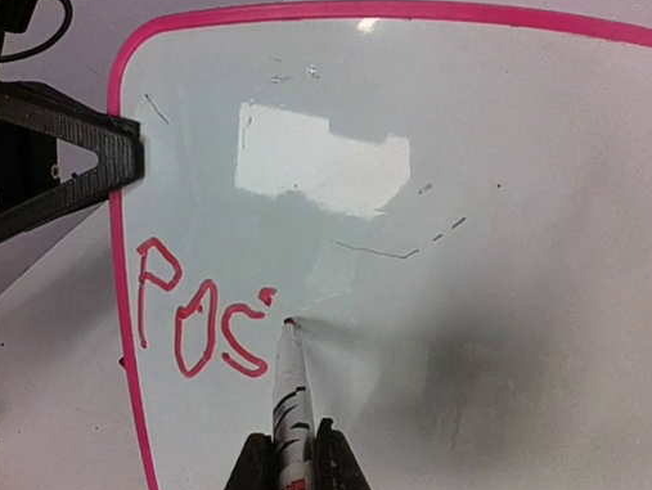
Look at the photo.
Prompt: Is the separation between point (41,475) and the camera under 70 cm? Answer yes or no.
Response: yes

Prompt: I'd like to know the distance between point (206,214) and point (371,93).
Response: about 6.7 cm

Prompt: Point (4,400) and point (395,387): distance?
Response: about 40.8 cm

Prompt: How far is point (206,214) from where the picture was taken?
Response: about 14.6 cm

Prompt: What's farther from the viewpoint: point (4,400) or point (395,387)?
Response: point (4,400)

